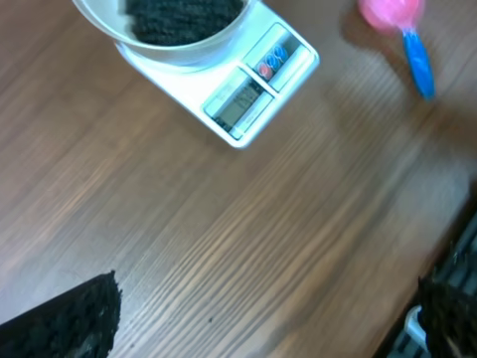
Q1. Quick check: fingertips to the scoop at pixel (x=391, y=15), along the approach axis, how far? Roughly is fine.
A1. 36 cm

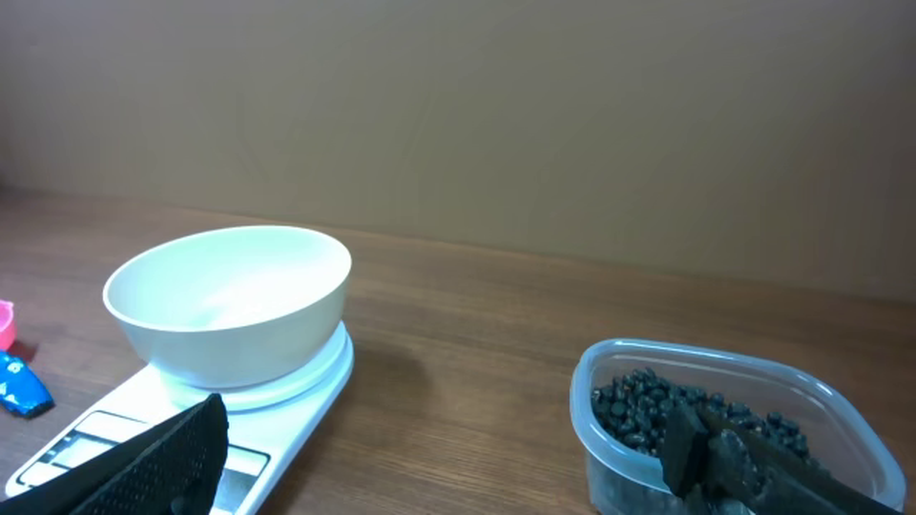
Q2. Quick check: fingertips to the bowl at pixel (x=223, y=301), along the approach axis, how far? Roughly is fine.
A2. 28 cm

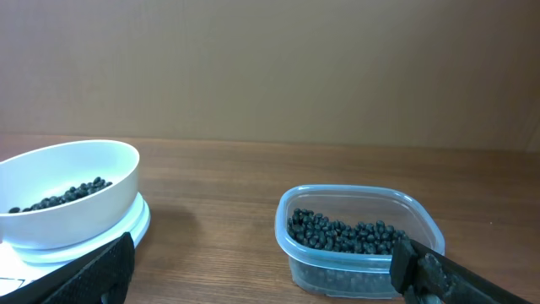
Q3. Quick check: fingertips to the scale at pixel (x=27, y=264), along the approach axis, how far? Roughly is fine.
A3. 14 cm

